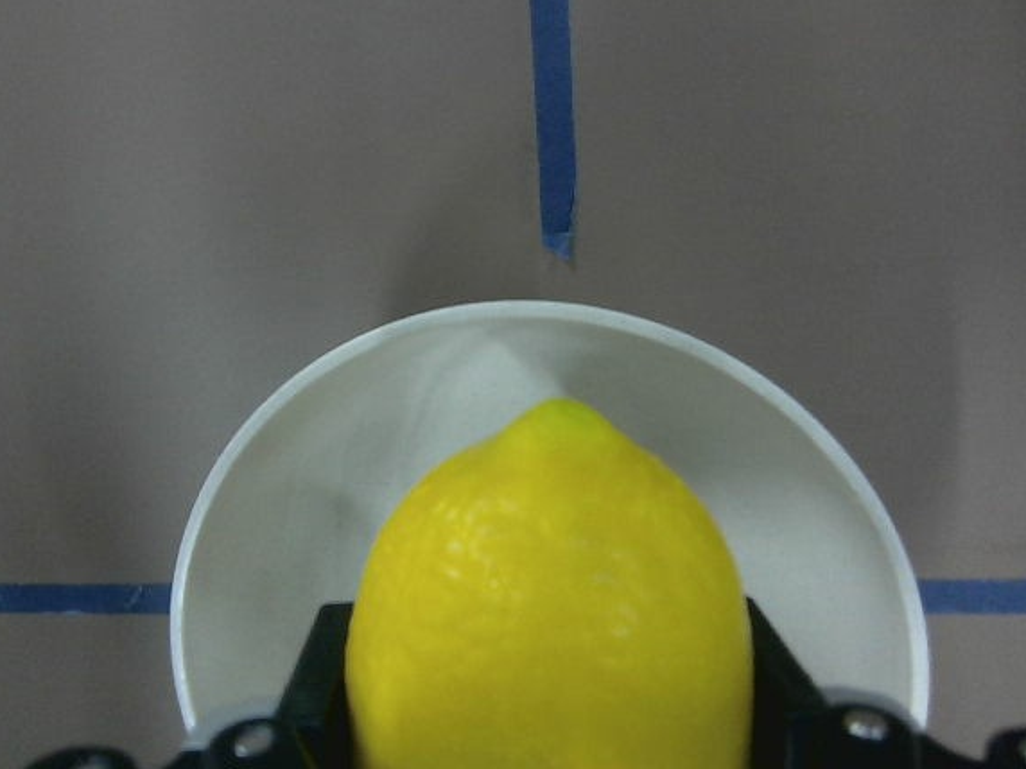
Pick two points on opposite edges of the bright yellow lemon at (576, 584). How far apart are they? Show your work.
Physical span ~ 6.2 cm
Opposite edges: (361, 584), (739, 584)
Span in the image = 739 - 361 = 378 px
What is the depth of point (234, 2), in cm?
22.9
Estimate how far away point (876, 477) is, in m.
0.220
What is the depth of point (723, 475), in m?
0.205
